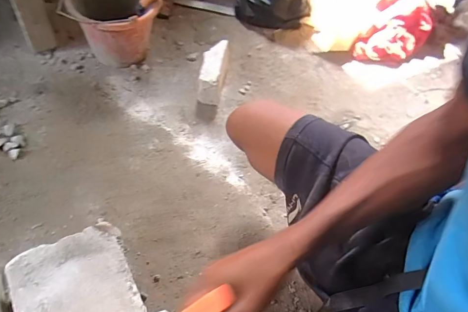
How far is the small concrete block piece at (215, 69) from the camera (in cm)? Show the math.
Edge pixels: (222, 39), (208, 106)
Physical size ≈ 18.7 cm
Size in the image = √((222 - 208)² + (106 - 39)²) = 68 px
Focal length ≈ 330 px
Distance = focal length · physical size / size in the image = 330 · 18.7 / 68 = 90.8 cm
